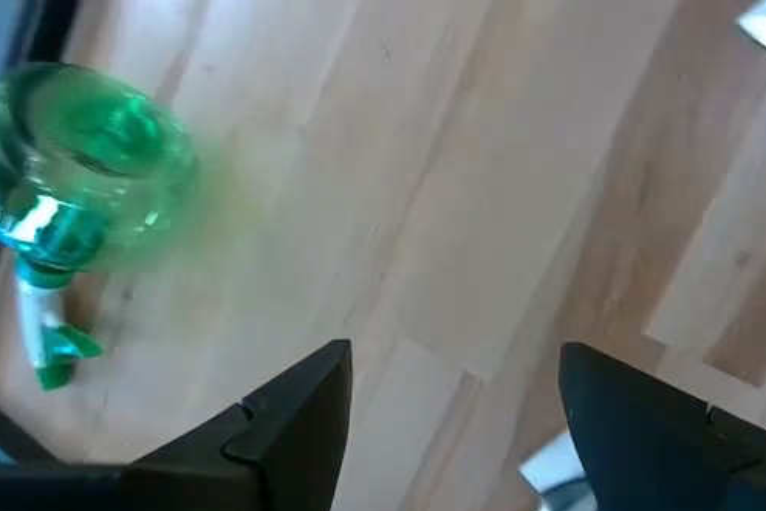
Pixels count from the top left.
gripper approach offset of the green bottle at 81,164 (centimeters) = 11.3
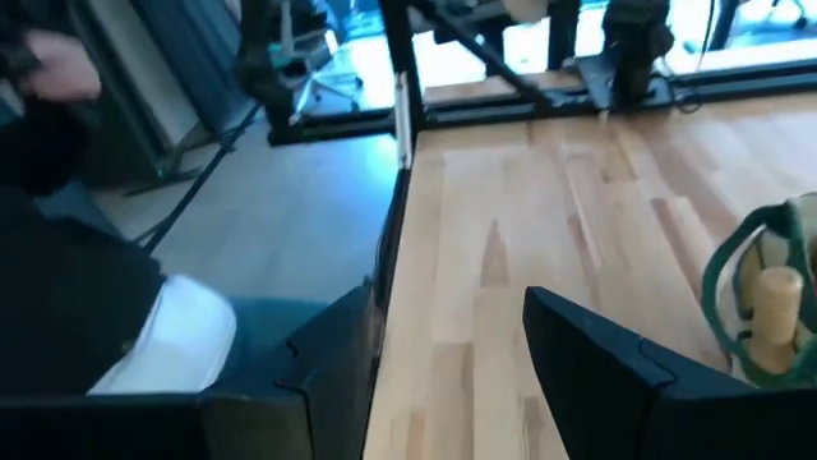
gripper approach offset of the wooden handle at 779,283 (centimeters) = 11.7
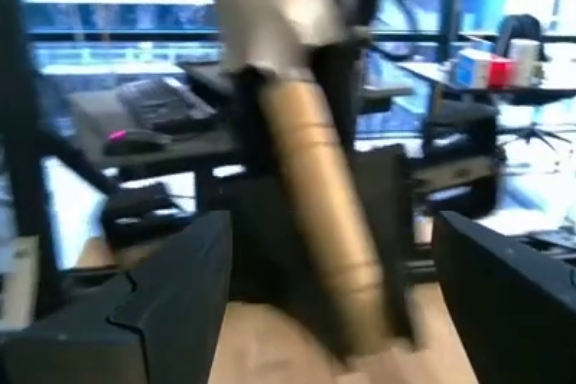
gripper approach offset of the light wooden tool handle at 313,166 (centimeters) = 4.7
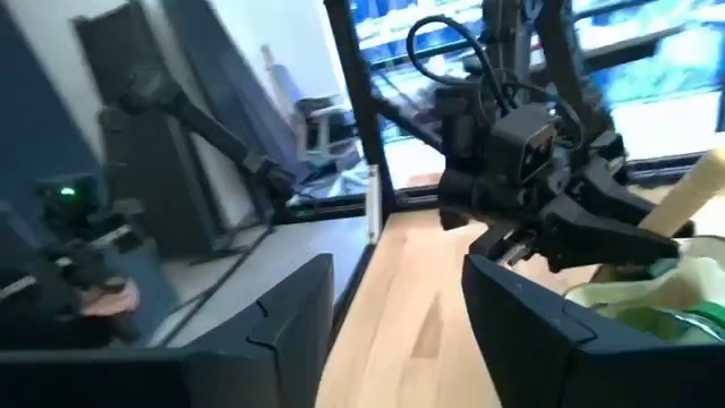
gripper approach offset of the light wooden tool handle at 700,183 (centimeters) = 9.0
